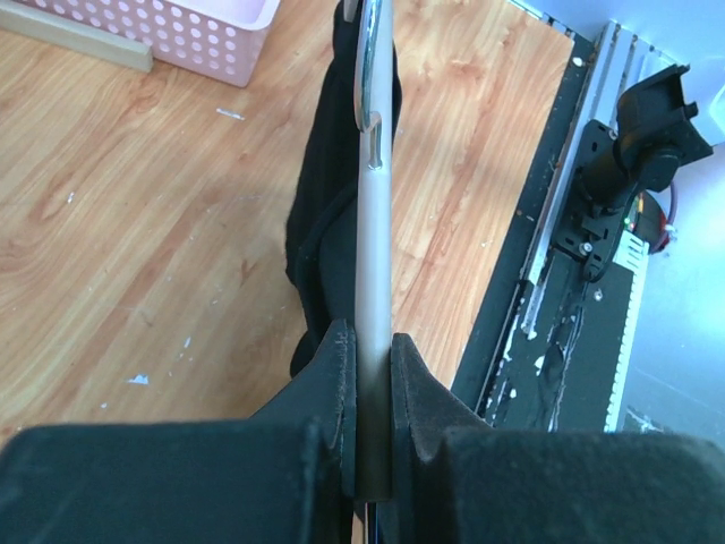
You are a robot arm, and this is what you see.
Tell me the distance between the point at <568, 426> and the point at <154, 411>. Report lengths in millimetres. 347 mm
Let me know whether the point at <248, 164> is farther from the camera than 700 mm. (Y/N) N
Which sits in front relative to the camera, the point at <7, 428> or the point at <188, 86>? the point at <7, 428>
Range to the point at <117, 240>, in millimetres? 395 mm
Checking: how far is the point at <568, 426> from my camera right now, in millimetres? 432 mm
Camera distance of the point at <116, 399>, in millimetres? 354 mm
